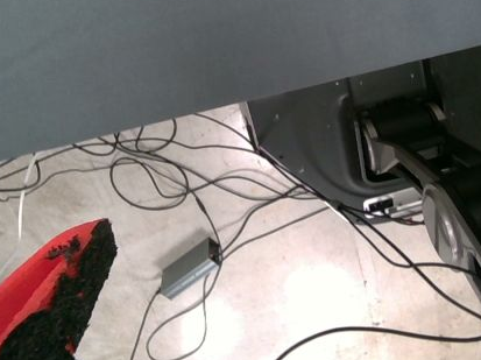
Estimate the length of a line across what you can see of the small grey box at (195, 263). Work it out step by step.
Physical size ≈ 23.5 cm
Opposite edges: (160, 288), (219, 247)
Size in pixels = √((219 - 160)² + (288 - 247)²) = 72 px
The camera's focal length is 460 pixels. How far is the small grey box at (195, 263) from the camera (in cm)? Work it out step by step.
Depth = focal length × physical size / size in pixels = 460 × 23.5 / 72 = 150.1 cm
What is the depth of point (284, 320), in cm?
173.9
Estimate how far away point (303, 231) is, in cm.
153.9
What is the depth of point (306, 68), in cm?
29.3
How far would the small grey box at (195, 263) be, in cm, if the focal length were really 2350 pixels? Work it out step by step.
Depth = focal length × physical size / size in pixels = 2350 × 23.5 / 72 = 767.0 cm
